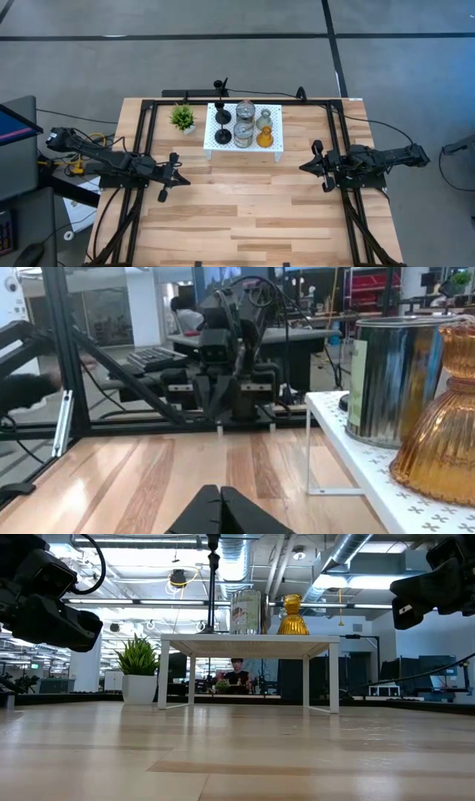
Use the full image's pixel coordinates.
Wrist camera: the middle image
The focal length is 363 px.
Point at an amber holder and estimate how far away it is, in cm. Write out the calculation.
Position in the image: (472, 426)
Edges: (461, 323), (463, 504)
Apparent size = √((463 - 461)² + (504 - 323)²) = 181 px
True size ≈ 9.5 cm
Distance from the camera = focal length × true size / apparent size = 363 × 9.5 / 181 = 19.1 cm
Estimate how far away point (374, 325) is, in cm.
25.3
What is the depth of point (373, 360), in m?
0.26
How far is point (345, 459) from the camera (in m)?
0.27
